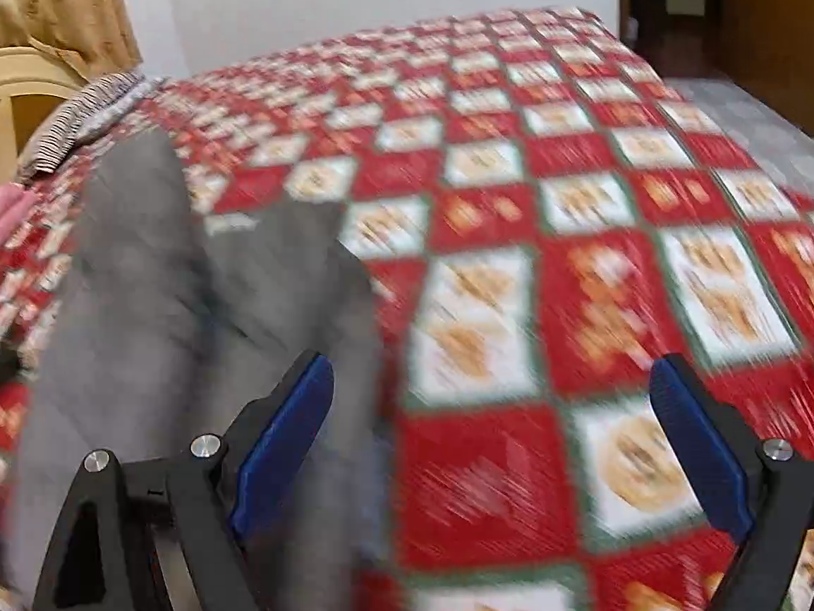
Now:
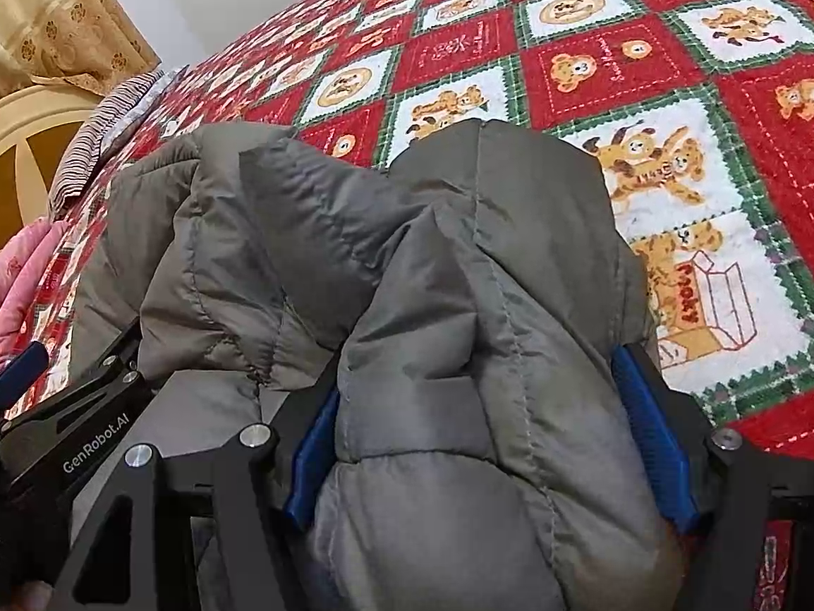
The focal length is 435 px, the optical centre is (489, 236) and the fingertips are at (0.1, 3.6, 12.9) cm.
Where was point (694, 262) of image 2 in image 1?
[484, 338]
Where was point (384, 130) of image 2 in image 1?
[340, 228]
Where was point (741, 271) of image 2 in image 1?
[508, 347]
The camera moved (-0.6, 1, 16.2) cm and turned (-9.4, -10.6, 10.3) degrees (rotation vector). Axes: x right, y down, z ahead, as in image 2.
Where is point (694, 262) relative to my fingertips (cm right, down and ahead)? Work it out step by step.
Match in image 1: (484, 338)
Lens distortion: too large to triangulate
Estimated depth ≈ 13.2 cm
Right of the camera ≈ 6.8 cm
Down from the camera ≈ 0.9 cm
Offset = (right, down, depth) − fingertips = (6.8, 0.9, 13.2) − (0.1, 3.6, 12.9) = (6.7, -2.7, 0.3) cm
Between the fingers? no
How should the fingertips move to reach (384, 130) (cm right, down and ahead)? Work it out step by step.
Match in image 1: (340, 228)
Lens distortion: too large to triangulate
Estimated depth ≈ 26.9 cm
Right of the camera ≈ -6.8 cm
Down from the camera ≈ -6.8 cm
Offset = (right, down, depth) − fingertips = (-6.8, -6.8, 26.9) − (0.1, 3.6, 12.9) = (-6.9, -10.4, 14.0) cm
Between the fingers? no
